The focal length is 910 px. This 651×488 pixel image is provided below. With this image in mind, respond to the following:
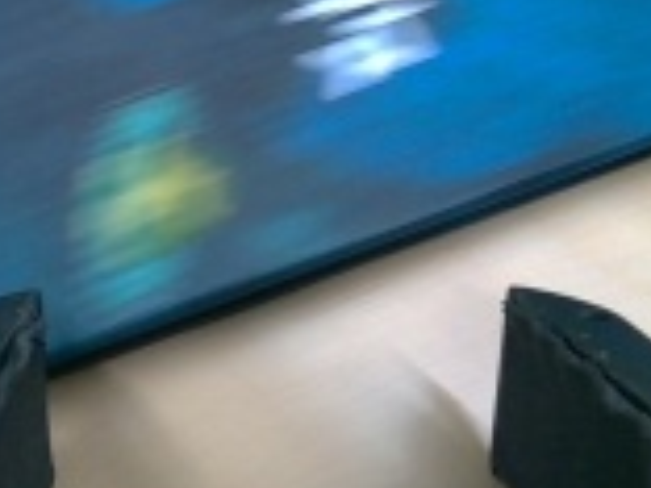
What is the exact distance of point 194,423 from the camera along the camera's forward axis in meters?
0.109

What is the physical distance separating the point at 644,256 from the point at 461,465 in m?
0.040

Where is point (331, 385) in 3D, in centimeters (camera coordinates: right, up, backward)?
(0.0, -1.8, -11.4)

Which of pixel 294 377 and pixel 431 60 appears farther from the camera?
pixel 431 60

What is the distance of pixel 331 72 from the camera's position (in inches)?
5.31

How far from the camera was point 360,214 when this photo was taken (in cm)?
12.4

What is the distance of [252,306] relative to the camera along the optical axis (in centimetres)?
11.7

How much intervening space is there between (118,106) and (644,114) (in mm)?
76

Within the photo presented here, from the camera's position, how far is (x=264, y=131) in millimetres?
129

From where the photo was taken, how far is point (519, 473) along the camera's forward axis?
0.090 metres

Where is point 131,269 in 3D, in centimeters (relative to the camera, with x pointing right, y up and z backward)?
(-2.5, -0.3, -11.5)

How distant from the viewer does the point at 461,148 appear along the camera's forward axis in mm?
132

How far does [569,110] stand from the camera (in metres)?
0.138

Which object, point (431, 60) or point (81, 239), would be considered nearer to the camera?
point (81, 239)

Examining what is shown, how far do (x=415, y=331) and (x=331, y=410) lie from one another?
1.6 cm

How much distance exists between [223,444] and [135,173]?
3.9 cm

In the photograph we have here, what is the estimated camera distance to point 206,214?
12.1cm

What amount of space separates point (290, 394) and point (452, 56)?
0.192 ft

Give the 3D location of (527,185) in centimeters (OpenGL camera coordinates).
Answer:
(2.7, 0.8, -13.1)
